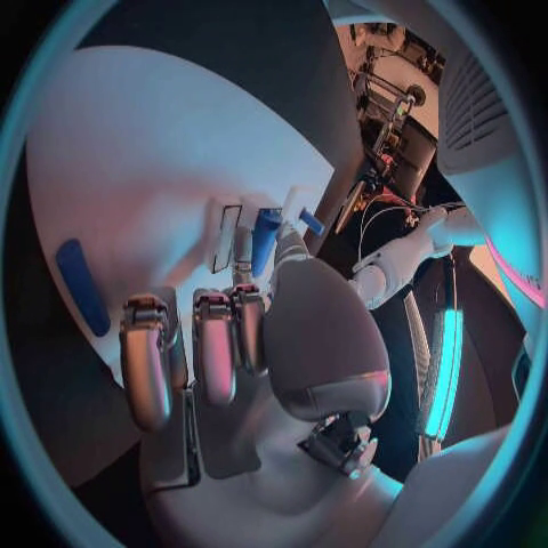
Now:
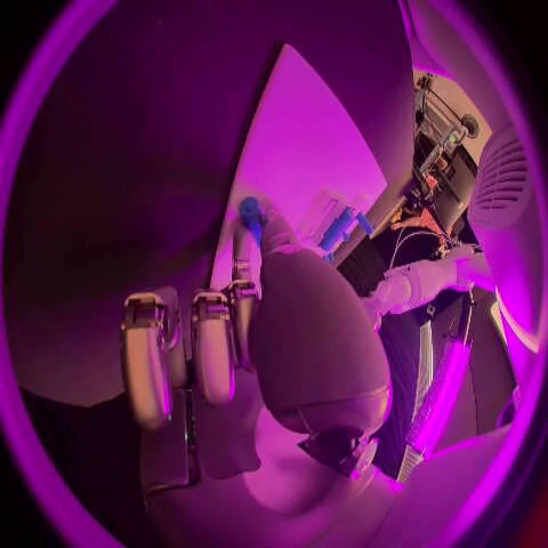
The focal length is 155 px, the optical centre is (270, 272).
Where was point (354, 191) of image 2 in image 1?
[280, 184]
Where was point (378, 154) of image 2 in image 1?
[303, 125]
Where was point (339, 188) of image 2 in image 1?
[247, 187]
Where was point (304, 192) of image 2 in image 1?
[169, 214]
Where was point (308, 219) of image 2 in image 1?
[208, 246]
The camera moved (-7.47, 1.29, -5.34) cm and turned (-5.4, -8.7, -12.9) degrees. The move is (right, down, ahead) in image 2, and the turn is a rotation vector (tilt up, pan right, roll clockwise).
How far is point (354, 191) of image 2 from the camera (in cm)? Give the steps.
In image 1: (280, 184)
Lens distortion: too large to triangulate
Depth: about 20.6 cm
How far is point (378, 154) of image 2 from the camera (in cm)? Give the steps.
In image 1: (303, 125)
Lens distortion: too large to triangulate
Depth: about 16.9 cm
